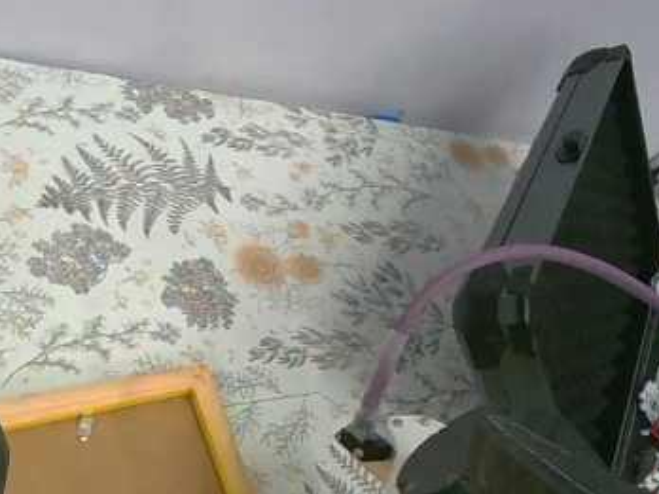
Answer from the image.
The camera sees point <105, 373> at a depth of 51.7 centimeters.
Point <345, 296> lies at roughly 65.1 centimeters from the camera.
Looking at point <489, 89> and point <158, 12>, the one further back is point <489, 89>.
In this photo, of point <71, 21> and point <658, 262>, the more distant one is point <658, 262>.
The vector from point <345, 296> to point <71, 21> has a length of 30.2 centimeters.
